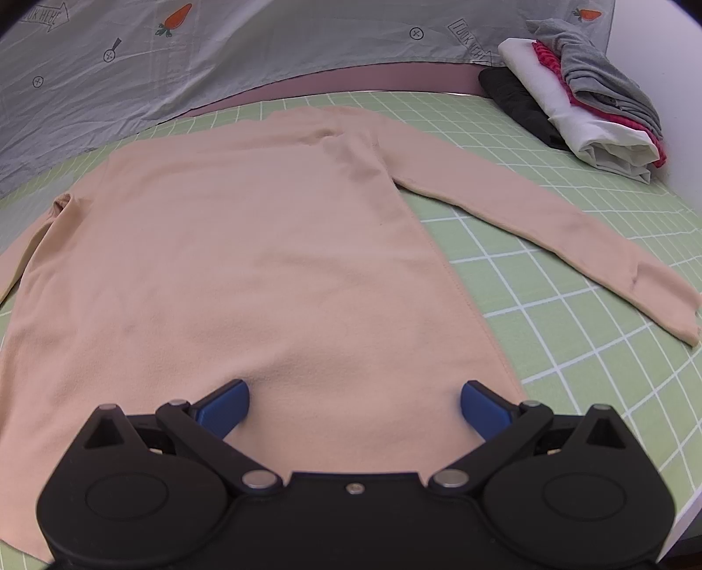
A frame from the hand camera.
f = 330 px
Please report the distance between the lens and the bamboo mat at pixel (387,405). I can't find the bamboo mat in this picture.
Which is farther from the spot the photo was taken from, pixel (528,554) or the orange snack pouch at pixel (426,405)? I can't spot any orange snack pouch.
